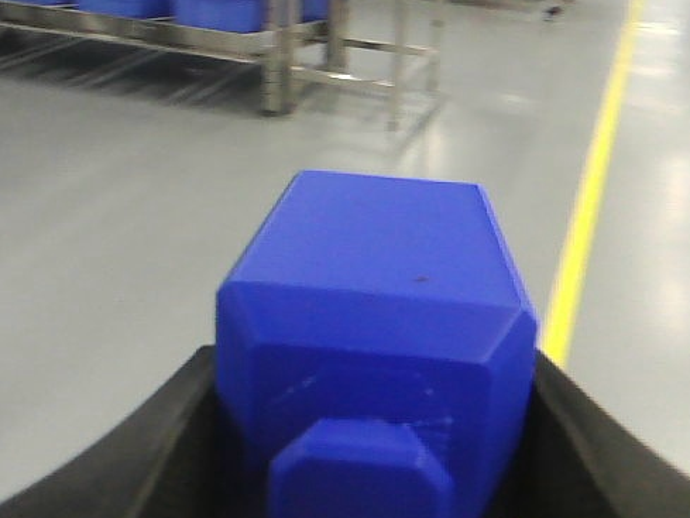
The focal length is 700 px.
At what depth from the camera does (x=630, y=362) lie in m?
1.66

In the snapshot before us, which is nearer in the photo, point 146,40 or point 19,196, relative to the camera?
point 19,196

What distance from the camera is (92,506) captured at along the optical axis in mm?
74

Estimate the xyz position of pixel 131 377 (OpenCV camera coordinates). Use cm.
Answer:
(-46.0, 25.6, 156.1)

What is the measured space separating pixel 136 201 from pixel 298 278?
2246mm

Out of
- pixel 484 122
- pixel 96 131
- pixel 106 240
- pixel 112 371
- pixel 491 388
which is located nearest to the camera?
pixel 491 388

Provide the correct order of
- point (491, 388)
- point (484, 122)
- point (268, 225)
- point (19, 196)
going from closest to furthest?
point (491, 388), point (268, 225), point (19, 196), point (484, 122)

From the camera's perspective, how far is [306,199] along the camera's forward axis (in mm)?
139

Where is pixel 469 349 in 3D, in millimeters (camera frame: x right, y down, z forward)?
(16, 12, 93)

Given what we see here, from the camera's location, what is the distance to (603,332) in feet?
5.73

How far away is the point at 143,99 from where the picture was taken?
3.03 meters

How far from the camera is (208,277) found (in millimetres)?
1900

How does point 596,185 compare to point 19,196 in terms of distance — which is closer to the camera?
point 19,196

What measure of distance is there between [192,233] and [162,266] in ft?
0.60

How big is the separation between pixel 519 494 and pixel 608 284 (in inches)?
77.01

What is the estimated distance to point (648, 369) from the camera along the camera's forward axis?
5.375ft

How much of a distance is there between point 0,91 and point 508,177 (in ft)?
7.16

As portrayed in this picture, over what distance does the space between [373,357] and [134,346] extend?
1643 millimetres

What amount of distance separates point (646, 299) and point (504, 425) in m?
1.95

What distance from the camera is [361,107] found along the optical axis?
3.04 meters

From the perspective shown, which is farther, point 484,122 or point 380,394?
point 484,122

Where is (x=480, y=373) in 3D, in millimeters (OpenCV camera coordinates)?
(18, 15, 91)

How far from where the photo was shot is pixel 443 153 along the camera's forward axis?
2.66 meters
